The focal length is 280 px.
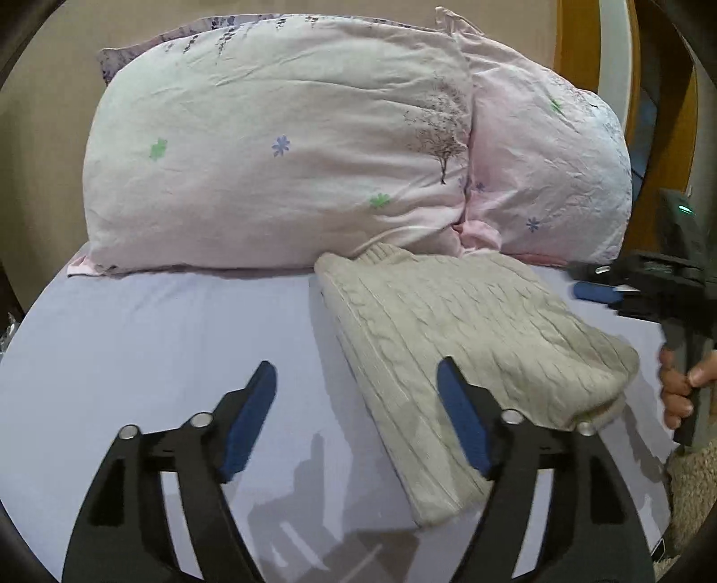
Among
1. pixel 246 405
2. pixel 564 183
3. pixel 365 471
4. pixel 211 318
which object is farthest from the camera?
pixel 564 183

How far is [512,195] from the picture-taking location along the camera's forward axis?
344 mm

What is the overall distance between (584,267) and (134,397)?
0.737m

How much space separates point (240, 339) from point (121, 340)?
140 mm

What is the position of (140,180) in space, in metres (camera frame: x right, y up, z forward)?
(-0.259, 0.136, 0.233)

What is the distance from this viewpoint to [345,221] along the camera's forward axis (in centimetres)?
31.7

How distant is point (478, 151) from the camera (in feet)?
1.118

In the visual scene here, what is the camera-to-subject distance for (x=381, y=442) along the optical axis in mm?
184

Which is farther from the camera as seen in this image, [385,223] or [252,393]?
[385,223]

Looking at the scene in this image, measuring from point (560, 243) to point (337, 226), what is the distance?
39.5 cm

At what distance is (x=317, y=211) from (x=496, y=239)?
0.267 metres

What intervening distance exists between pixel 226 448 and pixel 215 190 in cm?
27.9

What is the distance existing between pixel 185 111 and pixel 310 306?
27.8cm

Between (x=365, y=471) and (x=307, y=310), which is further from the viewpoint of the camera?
(x=307, y=310)

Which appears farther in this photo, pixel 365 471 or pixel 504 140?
pixel 504 140

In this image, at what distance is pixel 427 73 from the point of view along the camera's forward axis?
276 millimetres

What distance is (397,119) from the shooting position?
0.287 meters

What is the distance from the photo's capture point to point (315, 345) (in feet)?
0.808

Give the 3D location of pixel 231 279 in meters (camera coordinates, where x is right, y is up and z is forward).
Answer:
(-0.148, 0.017, 0.301)

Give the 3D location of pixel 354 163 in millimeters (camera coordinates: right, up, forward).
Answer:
(-3, 151, 296)

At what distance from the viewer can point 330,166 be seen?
28.9cm

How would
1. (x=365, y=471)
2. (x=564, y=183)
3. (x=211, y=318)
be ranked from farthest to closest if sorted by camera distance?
(x=564, y=183) > (x=211, y=318) > (x=365, y=471)

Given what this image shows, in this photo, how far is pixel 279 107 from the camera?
248 millimetres
